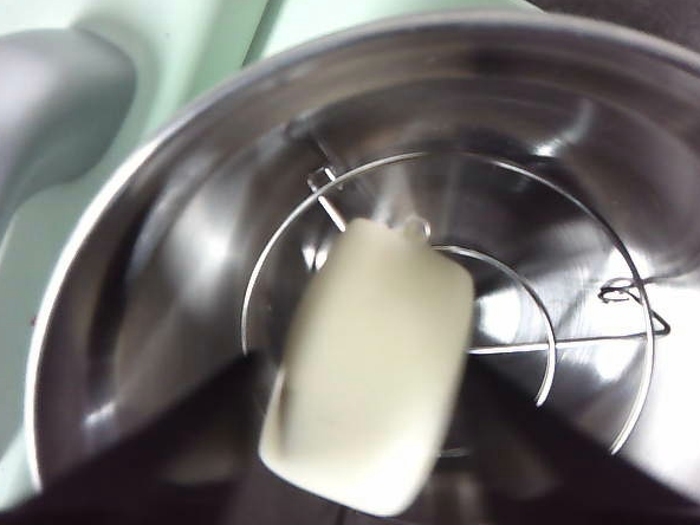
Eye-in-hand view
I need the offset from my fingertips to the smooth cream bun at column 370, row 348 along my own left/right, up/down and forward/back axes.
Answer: 0.1 inches right, 0.7 inches up and 0.8 inches back, gripper frame.
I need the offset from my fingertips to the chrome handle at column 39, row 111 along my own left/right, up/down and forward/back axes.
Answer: 2.6 inches left, 2.2 inches up and 0.3 inches forward, gripper frame.
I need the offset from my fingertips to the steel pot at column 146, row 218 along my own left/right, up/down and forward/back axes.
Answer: 1.6 inches left, 1.5 inches up and 0.3 inches back, gripper frame.
